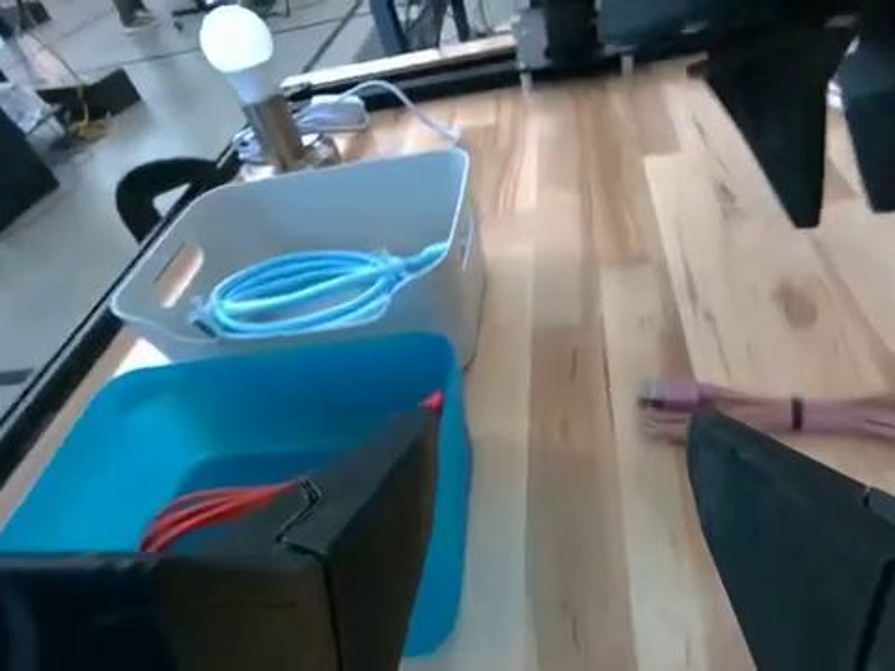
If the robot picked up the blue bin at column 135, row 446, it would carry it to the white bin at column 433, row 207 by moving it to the right in the frame.
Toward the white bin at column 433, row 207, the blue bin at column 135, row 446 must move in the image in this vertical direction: up.
